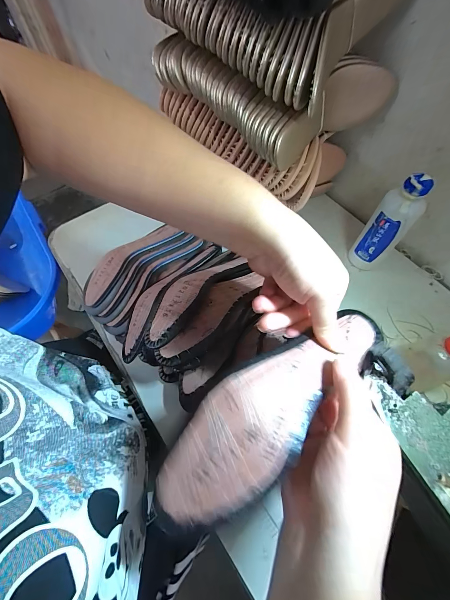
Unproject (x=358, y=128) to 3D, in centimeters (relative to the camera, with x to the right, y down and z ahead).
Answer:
(22.3, -28.6, 46.0)

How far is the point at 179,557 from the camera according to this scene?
367 mm

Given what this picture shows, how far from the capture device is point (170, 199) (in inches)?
8.34

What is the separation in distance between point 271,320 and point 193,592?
1.163m

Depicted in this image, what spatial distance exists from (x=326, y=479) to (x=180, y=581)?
13.66 inches

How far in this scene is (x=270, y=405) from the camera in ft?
0.644

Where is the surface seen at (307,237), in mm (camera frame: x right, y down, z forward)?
(63, -48, 212)

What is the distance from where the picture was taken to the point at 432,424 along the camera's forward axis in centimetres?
21.8

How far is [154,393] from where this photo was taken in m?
0.412

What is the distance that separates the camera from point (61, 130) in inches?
7.91

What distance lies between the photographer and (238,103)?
13.46 inches

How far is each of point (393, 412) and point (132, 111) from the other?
309 mm

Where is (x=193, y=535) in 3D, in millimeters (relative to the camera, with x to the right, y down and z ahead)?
(-43, 324, 379)

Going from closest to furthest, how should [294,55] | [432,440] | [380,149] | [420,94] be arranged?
1. [432,440]
2. [294,55]
3. [420,94]
4. [380,149]

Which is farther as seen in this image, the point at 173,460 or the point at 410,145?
the point at 410,145

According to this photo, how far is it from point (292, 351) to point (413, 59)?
0.425 metres

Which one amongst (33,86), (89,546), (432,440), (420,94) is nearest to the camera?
(89,546)

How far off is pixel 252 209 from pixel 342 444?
0.168 metres

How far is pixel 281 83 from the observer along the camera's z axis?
0.291m

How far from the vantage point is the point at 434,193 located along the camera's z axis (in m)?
0.422

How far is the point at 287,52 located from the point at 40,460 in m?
0.411

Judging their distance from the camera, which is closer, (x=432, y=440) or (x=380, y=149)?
(x=432, y=440)

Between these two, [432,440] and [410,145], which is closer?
[432,440]
